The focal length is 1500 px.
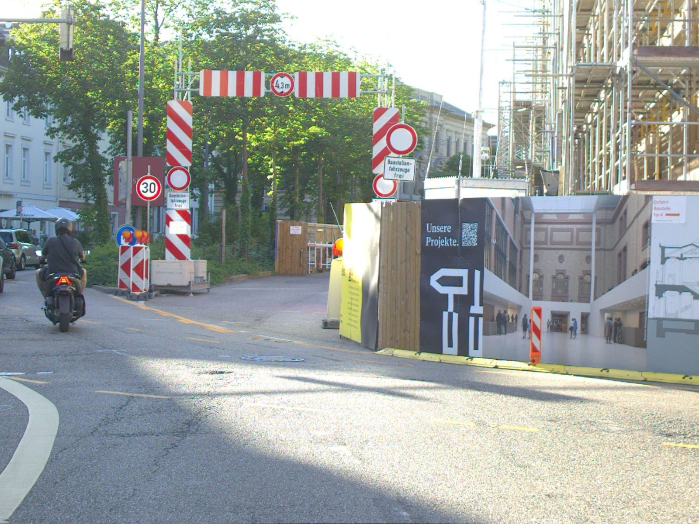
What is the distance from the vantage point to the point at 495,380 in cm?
1575

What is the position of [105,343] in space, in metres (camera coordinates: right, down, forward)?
(-3.23, 1.08, 19.79)

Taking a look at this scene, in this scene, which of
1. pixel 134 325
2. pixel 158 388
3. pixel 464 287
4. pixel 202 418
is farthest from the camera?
pixel 134 325

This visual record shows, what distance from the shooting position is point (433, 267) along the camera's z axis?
63.6 feet

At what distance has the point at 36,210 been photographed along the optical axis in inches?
2903

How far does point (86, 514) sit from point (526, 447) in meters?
3.93

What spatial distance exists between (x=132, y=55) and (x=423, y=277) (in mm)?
33426

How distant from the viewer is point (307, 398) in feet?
45.7

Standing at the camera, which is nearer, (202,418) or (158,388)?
(202,418)

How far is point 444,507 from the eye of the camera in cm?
847

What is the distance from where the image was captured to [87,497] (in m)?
8.67

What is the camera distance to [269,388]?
1488 centimetres

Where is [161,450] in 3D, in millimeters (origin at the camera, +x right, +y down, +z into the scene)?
(-1355, 1351, 10795)

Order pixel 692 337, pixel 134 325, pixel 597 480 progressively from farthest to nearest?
1. pixel 134 325
2. pixel 692 337
3. pixel 597 480

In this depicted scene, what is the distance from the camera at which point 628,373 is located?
54.3 ft

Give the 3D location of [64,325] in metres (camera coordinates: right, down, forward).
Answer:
(-4.40, 0.98, 23.10)

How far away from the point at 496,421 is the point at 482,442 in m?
1.26

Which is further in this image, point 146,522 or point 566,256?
point 566,256

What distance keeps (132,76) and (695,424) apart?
149 ft

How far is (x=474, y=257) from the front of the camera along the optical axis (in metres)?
18.7

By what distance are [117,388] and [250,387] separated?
1.32 metres

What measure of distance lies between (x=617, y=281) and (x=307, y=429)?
6183 millimetres

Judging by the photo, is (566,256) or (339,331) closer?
(566,256)
